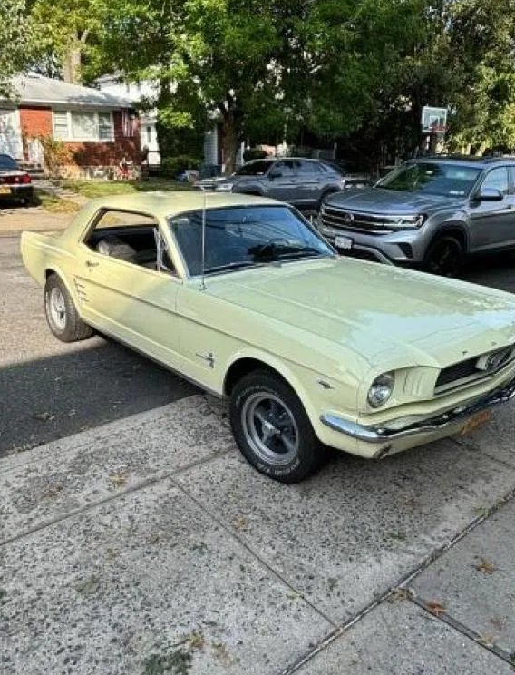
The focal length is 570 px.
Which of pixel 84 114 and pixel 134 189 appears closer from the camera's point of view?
pixel 134 189

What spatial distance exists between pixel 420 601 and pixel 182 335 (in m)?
2.03

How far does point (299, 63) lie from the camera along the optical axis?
1546 centimetres

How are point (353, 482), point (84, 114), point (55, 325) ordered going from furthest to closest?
point (84, 114) → point (55, 325) → point (353, 482)

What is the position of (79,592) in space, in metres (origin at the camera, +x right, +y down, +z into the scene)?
(-0.77, 1.10, 2.55)

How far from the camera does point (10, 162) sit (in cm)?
1603

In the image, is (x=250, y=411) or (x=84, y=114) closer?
(x=250, y=411)

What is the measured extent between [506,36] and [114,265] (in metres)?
27.9

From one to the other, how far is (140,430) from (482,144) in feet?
114

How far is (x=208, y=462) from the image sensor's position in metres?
3.56

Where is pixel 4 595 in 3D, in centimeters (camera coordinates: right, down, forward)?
(-109, 111, 253)

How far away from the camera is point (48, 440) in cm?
383

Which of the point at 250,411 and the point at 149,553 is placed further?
the point at 250,411

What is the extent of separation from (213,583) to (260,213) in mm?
2793

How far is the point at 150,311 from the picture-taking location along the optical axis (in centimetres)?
402

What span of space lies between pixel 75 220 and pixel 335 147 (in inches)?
1139

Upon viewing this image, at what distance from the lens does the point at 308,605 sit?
8.29 feet

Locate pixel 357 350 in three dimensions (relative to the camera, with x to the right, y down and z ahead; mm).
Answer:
(480, 61, 2767)

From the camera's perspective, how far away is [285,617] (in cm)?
246

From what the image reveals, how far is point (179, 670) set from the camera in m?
2.21

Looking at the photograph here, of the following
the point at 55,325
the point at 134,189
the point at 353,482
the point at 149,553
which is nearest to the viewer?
the point at 149,553

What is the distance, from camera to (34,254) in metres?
5.74

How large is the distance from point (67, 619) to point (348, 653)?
1138 mm
